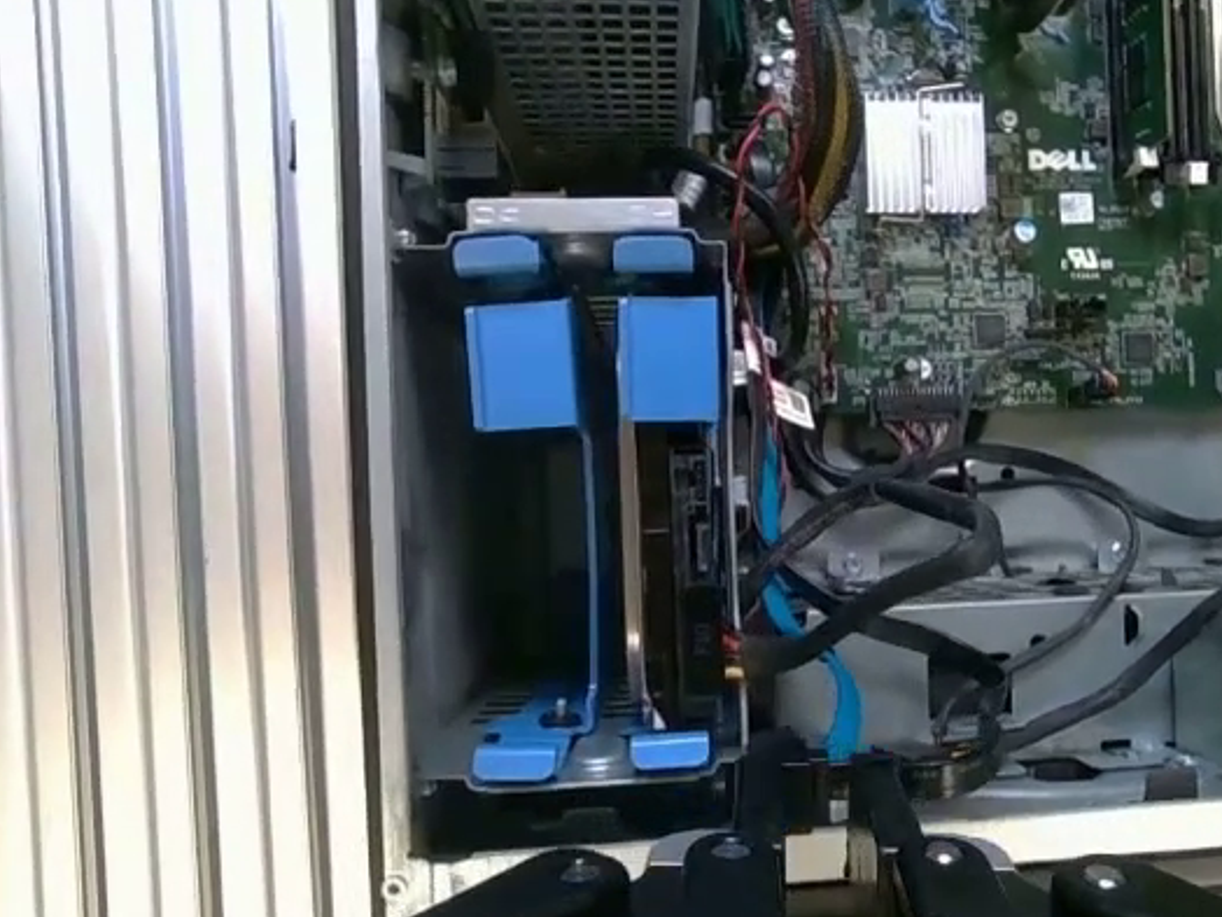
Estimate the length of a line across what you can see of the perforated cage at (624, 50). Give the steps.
Real size ≈ 5.0 cm
Endpoints: (495, 50), (696, 50)
Apparent size = 696 - 495 = 201 px
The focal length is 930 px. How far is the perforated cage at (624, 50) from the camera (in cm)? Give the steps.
Distance = focal length * real size / apparent size = 930 * 5.0 / 201 = 23.1 cm
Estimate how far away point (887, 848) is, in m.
0.115
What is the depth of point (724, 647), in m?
0.193
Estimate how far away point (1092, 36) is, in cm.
34.5
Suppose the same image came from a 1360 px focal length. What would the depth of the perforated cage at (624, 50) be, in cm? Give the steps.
Distance = focal length * real size / apparent size = 1360 * 5.0 / 201 = 33.8 cm
